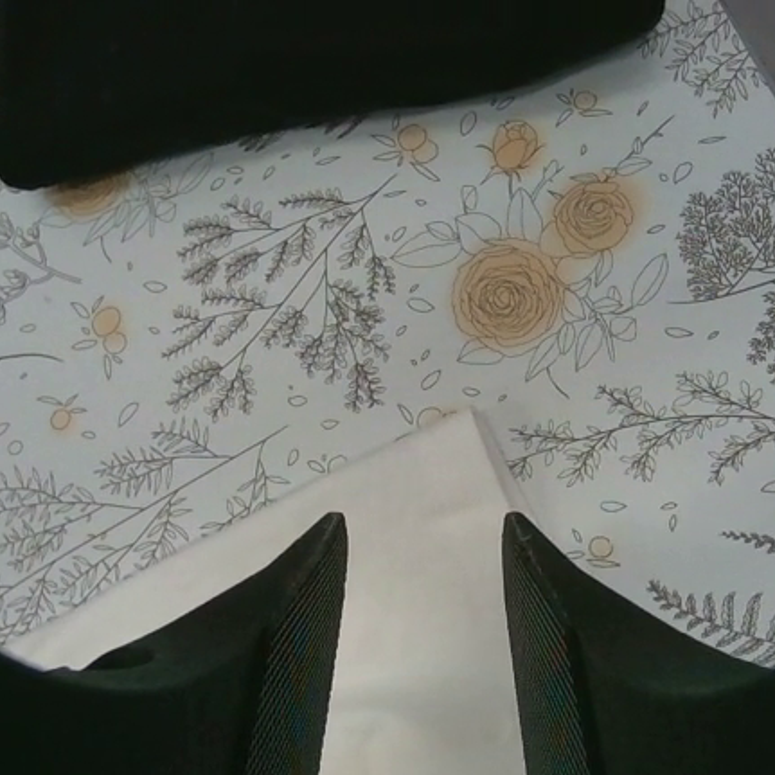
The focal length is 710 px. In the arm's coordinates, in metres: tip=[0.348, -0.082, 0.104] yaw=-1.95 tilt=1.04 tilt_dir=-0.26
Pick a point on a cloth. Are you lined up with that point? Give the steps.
Cloth: at (421, 768)
Spot straight below the gripper: (476, 537)
Offset right in the picture ~ -0.018 m
Offset up in the picture ~ -0.076 m
Picture right, in the arm's axes = (cos(yaw), sin(yaw)) = (cos(-1.95), sin(-1.95)) = (-0.370, -0.929)
Picture up, in the arm's axes = (-sin(yaw), cos(yaw)) = (0.929, -0.370)
Move = offset right * picture right + offset up * picture up = -0.018 * (-0.370, -0.929) + (-0.076) * (0.929, -0.370) = (-0.064, 0.045) m
Target = tip + move = (0.348, -0.082) + (-0.064, 0.045) = (0.284, -0.037) m
Distance to move = sqrt((-0.064)**2 + 0.045**2) = 0.078 m
Lined up (within 0.02 m)? 0.078 >= 0.02, so no
